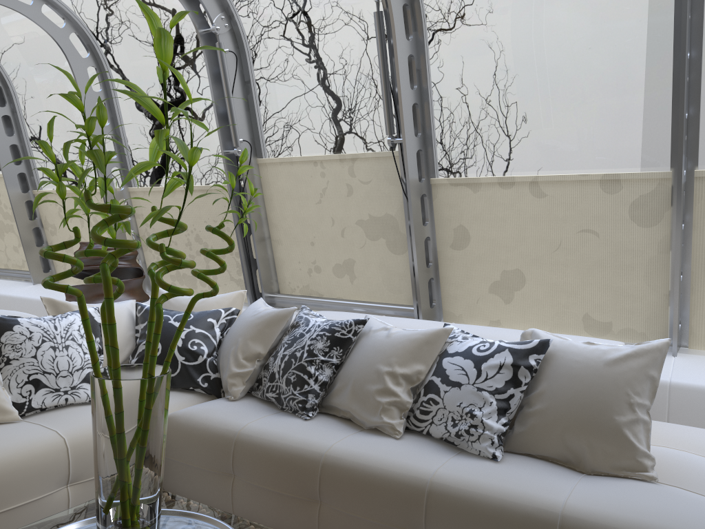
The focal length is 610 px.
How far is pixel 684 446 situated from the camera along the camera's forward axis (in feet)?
8.47

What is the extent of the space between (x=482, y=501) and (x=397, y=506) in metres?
0.32

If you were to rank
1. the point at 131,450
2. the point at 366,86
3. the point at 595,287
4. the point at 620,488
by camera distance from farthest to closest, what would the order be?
the point at 366,86, the point at 595,287, the point at 620,488, the point at 131,450

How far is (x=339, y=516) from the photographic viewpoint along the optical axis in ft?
7.73

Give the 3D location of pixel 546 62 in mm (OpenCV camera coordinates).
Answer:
(1126, -1174, 3547)

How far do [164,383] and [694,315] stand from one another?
310 centimetres

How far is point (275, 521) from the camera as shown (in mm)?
2526

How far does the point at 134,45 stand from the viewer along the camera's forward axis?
202 inches

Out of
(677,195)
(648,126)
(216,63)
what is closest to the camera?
(677,195)

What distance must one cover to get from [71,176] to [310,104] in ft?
10.2

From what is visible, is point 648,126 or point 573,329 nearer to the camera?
point 648,126

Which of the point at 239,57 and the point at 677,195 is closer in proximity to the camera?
the point at 677,195

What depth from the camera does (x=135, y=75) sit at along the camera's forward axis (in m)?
5.29

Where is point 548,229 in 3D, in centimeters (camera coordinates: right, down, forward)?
(121, -21, 377)

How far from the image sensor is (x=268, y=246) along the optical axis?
5006 millimetres

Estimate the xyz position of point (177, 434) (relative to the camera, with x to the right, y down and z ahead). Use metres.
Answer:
(-0.81, 0.79, 2.83)

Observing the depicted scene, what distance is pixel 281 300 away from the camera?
499 centimetres

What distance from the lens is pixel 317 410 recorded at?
2814 millimetres

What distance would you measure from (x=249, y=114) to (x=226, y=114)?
0.18 meters

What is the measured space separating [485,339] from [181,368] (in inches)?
62.0

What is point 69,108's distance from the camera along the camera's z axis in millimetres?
5889

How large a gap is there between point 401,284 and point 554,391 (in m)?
2.14

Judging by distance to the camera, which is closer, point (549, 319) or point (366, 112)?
point (549, 319)
